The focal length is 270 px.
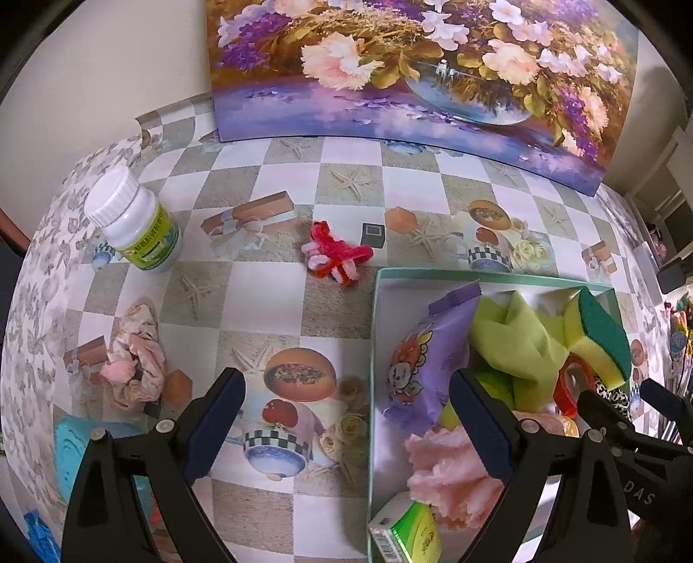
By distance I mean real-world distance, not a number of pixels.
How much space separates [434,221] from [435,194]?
3.8cm

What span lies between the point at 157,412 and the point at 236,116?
0.33m

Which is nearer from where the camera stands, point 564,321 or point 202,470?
point 202,470

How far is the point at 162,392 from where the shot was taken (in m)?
0.17

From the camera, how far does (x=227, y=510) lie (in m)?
0.14

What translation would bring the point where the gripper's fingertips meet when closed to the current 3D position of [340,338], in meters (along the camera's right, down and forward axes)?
(-0.004, -0.004, 0.065)

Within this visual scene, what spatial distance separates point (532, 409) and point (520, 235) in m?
0.18

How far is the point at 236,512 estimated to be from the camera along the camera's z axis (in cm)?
14.2

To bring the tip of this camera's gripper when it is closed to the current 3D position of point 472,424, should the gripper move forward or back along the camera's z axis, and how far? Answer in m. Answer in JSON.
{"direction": "back", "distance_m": 0.046}

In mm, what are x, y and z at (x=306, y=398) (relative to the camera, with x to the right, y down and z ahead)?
(-28, 72, 180)

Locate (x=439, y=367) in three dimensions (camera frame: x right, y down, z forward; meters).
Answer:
(0.053, 0.039, 0.141)

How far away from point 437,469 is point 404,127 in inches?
13.09

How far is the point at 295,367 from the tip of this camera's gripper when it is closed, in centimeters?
6.9

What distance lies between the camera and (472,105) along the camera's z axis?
0.23 m

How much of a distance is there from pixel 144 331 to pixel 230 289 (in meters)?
0.09

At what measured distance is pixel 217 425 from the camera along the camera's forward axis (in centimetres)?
8.0

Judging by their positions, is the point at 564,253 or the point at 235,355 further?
the point at 564,253

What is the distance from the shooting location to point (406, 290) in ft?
0.67

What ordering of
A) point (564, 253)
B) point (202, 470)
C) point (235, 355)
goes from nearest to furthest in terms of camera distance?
point (202, 470) < point (235, 355) < point (564, 253)

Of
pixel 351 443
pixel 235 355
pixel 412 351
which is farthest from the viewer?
pixel 235 355

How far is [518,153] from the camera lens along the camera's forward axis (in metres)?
0.26

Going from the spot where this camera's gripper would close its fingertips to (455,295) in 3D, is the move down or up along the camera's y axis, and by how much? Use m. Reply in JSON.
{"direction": "up", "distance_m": 0.036}

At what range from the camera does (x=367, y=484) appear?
147 millimetres

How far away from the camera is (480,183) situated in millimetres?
260

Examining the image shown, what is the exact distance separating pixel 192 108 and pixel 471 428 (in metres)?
0.46

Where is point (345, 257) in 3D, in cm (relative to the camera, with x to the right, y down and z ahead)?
(0.0, -3.0, 19.6)

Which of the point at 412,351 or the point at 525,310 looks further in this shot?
the point at 525,310
